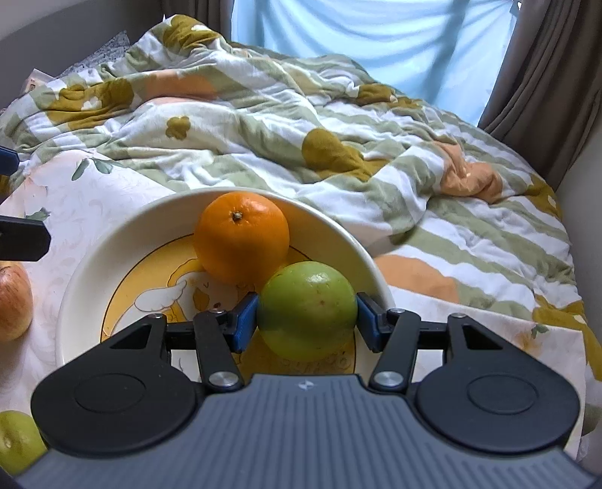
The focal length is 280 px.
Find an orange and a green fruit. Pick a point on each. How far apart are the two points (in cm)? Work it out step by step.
Orange: pixel (241, 238), depth ≈ 14.9 cm
Green fruit: pixel (308, 306), depth ≈ 11.2 cm
Gap in the image plane ≈ 4.4 cm
Depth gap = 14.9 - 11.2 = 3.7 cm
Straight-line distance = √(gap in the image plane² + depth gap²) = √(4.4² + 3.7²) = 5.7 cm
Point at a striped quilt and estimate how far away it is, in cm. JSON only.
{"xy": [456, 221], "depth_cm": 54.3}
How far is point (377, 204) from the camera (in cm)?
42.0
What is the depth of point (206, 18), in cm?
103.3
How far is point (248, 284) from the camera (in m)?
0.16
